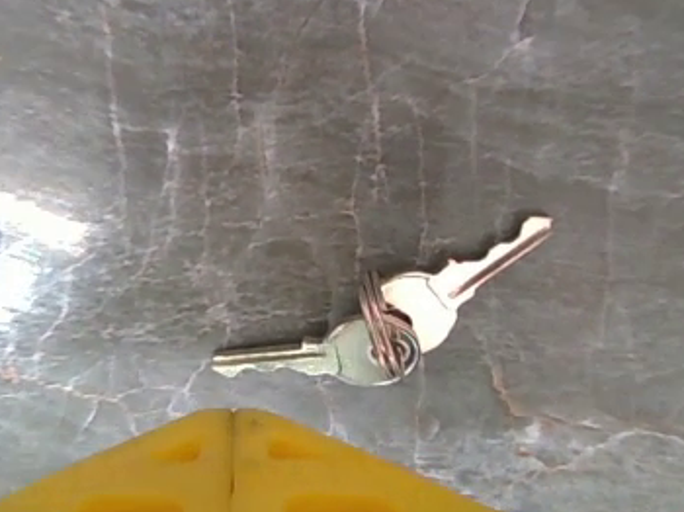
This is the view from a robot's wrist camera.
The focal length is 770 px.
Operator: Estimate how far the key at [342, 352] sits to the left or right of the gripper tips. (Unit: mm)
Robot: 16 mm right
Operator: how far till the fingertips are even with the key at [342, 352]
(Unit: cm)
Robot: approximately 2.2 cm
